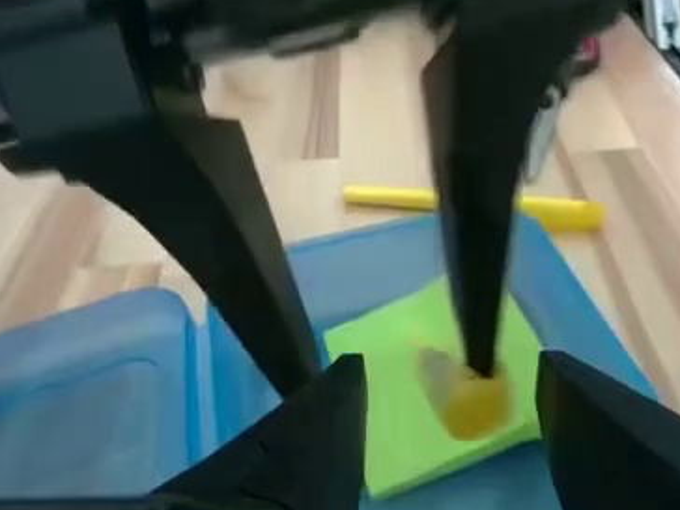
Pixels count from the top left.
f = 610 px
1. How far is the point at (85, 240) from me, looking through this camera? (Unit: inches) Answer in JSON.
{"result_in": 13.3}
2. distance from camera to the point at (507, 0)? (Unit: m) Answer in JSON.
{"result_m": 0.095}
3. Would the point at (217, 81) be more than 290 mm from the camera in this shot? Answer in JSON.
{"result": true}
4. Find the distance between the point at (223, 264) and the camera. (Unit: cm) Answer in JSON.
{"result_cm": 11.8}
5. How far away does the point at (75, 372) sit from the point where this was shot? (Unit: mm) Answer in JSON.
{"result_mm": 261}
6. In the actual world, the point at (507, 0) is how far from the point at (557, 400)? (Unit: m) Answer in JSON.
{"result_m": 0.063}
